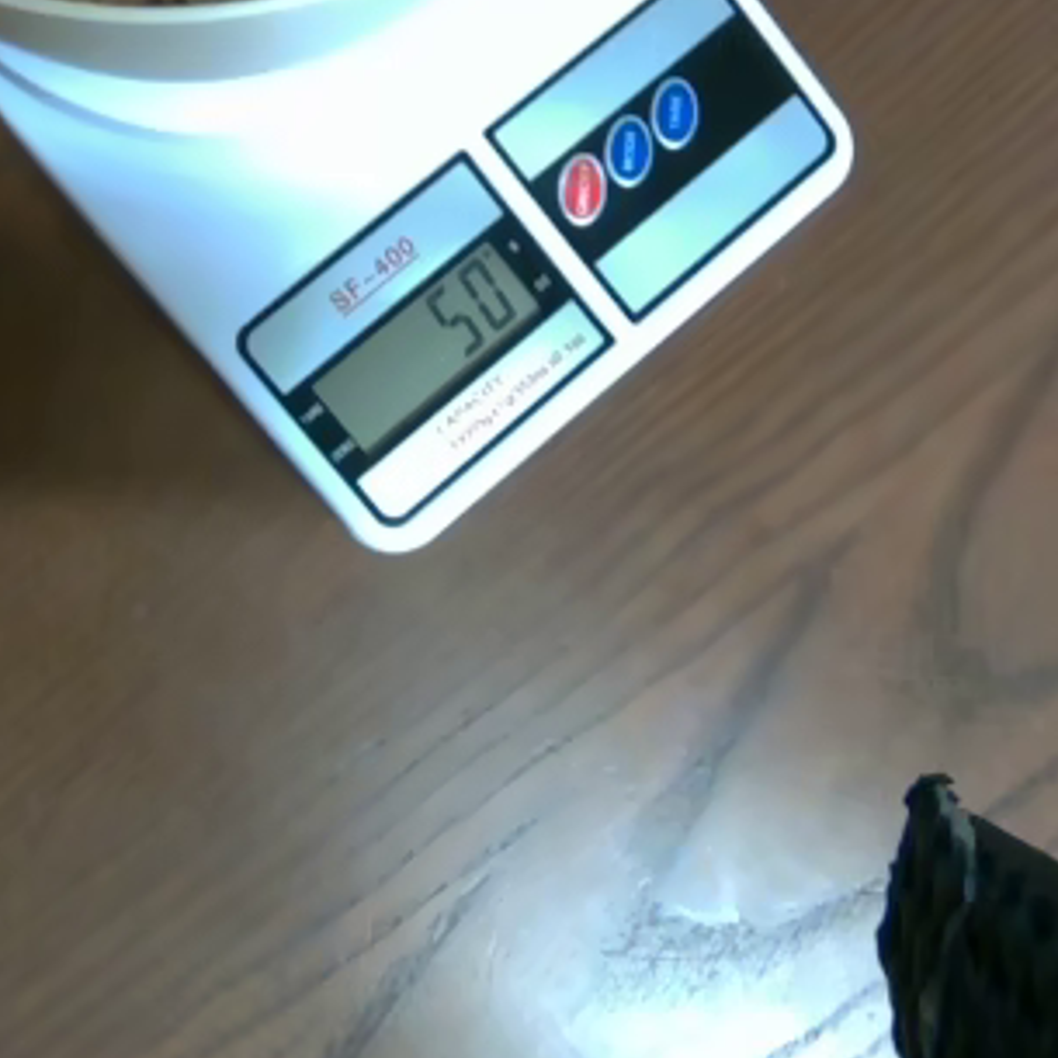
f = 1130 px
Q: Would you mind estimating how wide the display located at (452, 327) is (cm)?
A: The true width of the display located at (452, 327) is 1.9 centimetres.
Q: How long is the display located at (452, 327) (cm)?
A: Measured end to end, the display located at (452, 327) is approximately 5.1 centimetres.
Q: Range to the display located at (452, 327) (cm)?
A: The z-distance from the camera to the display located at (452, 327) is 25.2 centimetres.
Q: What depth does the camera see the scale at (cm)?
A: Measured from the camera, the scale is 25.2 centimetres away.
